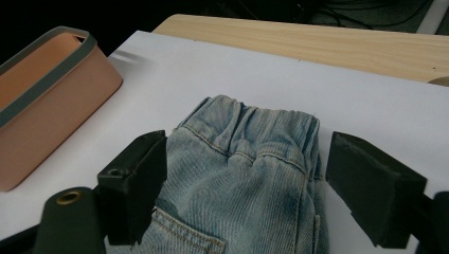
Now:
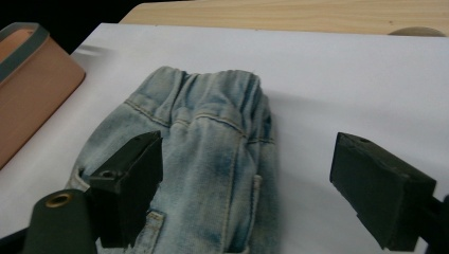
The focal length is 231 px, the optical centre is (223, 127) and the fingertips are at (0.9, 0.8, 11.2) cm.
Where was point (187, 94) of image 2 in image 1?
[246, 126]
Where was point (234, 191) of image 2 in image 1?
[299, 229]
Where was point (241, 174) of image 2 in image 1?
[305, 214]
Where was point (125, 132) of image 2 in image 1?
[183, 155]
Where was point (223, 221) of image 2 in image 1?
out of view
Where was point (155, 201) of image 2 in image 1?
[215, 228]
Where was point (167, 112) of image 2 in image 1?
[227, 142]
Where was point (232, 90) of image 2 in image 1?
[295, 131]
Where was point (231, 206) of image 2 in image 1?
[297, 244]
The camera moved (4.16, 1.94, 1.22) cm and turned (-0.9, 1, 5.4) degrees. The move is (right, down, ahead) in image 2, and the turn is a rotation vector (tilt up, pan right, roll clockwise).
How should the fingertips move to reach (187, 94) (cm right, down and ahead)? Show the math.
Match in image 1: (246, 126)
Lens distortion: small
With the camera's turn undone = (246, 126) rotated by (0.9, -1, -5.4) degrees = (242, 120)
Shift in x = 242 − 187 = 55 px
Pixels from centre = 242 − 223 = 19 px
Depth = (focal length × move right − pixels from centre × move ahead) / shift = (231 × 4.16 − 19 × 1.22) / 55 = (960.96 − 23.18) / 55 = 937.78 / 55 = 17.1 cm
Right of the camera = (x − centre x) × depth / focal length = (187 − 223) × 17.1 / 231 = -2.7 cm
Down from the camera = (y − centre y) × depth / focal length = (94 − 127) × 17.1 / 231 = -2.4 cm
From the fingertips = (right, down, depth) − fingertips = (-2.7, -2.4, 17.1) − (0.9, 0.8, 11.2) = (-3.6, -3.2, 5.9) cm
Would the fingertips close on that exact spot? no
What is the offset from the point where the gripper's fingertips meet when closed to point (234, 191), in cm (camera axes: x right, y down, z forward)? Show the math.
Match in image 1: (299, 229)
Lens distortion: small
With the camera's turn undone = (299, 229) rotated by (0.9, -1, -5.4) degrees = (303, 217)
Shift in x = 303 − 234 = 69 px
Pixels from centre = 303 − 223 = 80 px
Depth = (focal length × move right − pixels from centre × move ahead) / shift = (231 × 4.16 − 80 × 1.22) / 69 = (960.96 − 97.6) / 69 = 863.36 / 69 = 12.5 cm
Right of the camera = (x − centre x) × depth / focal length = (234 − 223) × 12.5 / 231 = 0.6 cm
Down from the camera = (y − centre y) × depth / focal length = (191 − 127) × 12.5 / 231 = 3.5 cm
From the fingertips = (right, down, depth) − fingertips = (0.6, 3.5, 12.5) − (0.9, 0.8, 11.2) = (-0.3, 2.7, 1.3) cm
Would the fingertips close on that exact spot? no
